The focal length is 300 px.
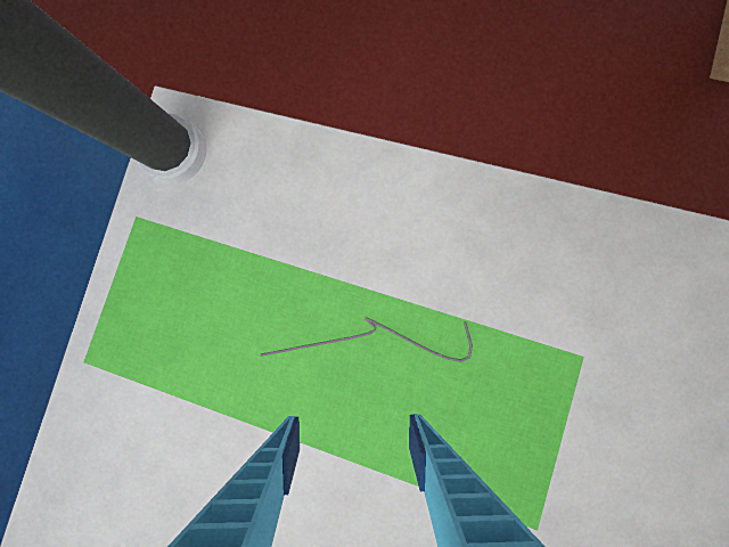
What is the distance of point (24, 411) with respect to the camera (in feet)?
1.604

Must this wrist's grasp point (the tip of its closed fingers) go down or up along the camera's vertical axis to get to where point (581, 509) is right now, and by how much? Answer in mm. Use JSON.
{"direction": "down", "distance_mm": 194}

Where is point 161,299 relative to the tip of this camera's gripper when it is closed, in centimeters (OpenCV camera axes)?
(-26.6, -4.3, 25.5)

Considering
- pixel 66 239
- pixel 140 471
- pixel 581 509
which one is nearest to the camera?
pixel 581 509

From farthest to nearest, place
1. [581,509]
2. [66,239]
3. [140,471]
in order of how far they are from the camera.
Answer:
[66,239]
[140,471]
[581,509]

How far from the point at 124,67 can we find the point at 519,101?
1.644 metres

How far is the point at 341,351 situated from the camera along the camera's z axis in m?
0.380

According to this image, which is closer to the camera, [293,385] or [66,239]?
[293,385]

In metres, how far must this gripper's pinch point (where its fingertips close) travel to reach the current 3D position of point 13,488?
0.738

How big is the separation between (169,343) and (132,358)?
5.3 cm

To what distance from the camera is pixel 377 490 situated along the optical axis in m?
0.364

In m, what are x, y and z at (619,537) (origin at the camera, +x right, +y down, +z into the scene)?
(0.288, 0.298, 0.341)

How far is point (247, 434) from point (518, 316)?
0.368m

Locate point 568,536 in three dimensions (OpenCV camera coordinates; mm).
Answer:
(234, 300, 345)

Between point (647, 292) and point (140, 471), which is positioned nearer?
point (647, 292)

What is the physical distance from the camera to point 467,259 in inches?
14.87

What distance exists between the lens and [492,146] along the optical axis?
1.152 metres

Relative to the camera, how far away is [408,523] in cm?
35.8

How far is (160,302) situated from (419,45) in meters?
1.338

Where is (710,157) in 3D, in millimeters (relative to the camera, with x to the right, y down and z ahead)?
(1250, -418, 1092)

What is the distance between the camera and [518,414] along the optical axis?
1.177 ft

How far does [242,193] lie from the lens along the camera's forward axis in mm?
406

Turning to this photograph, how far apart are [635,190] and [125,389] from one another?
154.7 cm

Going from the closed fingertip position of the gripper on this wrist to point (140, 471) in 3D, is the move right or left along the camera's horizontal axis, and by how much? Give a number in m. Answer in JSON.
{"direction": "left", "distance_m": 0.282}

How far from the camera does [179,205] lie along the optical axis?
0.411 metres

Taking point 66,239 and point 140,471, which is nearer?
point 140,471

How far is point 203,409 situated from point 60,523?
0.236 meters
